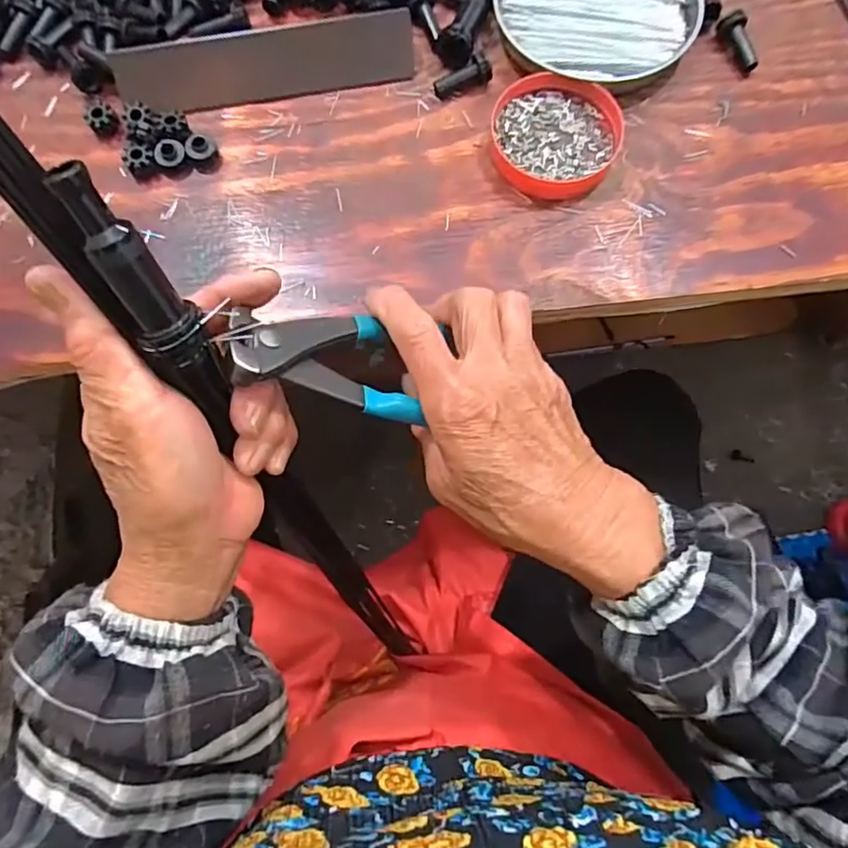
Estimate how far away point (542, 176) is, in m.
0.351
